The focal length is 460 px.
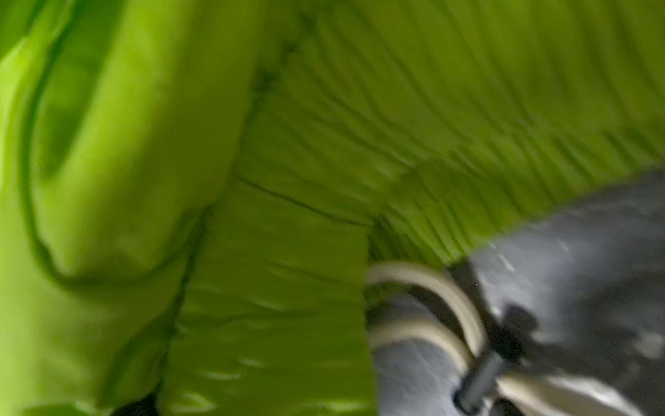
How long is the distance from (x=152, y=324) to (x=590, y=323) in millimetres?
95

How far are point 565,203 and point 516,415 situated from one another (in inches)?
1.67

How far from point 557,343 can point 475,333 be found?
0.061 ft

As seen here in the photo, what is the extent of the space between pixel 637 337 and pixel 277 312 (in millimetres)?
77

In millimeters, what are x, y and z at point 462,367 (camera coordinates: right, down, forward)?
(34, 39, 127)

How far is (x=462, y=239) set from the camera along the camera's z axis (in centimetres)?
11.2

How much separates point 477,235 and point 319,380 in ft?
0.156

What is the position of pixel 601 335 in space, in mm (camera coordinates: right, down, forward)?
(59, 26, 106)

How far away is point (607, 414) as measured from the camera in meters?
0.110

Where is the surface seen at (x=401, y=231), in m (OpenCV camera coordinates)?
(0.017, 0.005, 0.115)

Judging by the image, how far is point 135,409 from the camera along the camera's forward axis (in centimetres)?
9.0

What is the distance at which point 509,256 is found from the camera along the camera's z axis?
0.114 meters

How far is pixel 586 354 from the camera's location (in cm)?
10.9

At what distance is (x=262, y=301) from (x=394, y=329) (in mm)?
48

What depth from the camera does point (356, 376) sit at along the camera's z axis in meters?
0.108

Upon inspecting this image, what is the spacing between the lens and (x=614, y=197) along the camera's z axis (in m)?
0.097

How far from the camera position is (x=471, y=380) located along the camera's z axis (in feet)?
0.409

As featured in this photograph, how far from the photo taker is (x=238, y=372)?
0.100 metres
